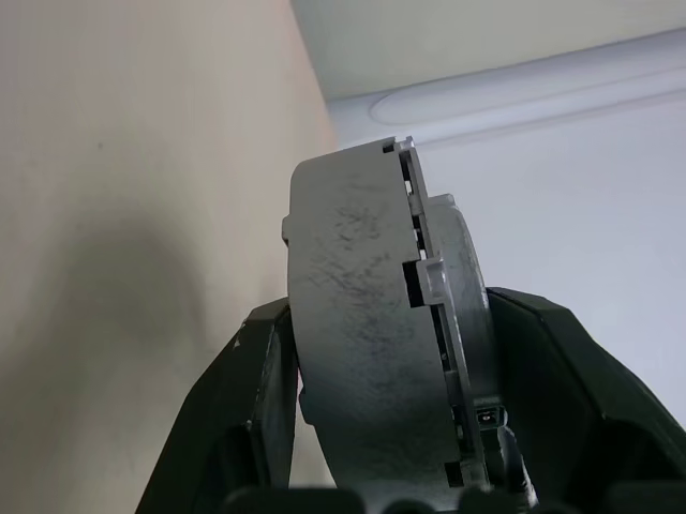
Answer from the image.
How far does the lid at (355, 354) lie from the point of view of this shot?
=> Approx. 7.9 cm.
what is distance between the lid at (355, 354) and pixel (370, 239)
=> Approx. 2.4 cm.
Along the viewing direction, how far away is pixel (236, 390)?
=> Approx. 6.7 cm.
Work out how far pixel (329, 406) is from the camera's viewpoint.
=> Approx. 8.0 cm.
Has pixel (455, 386) got more than 6 cm of space between it and the camera? Return a boolean.
=> True
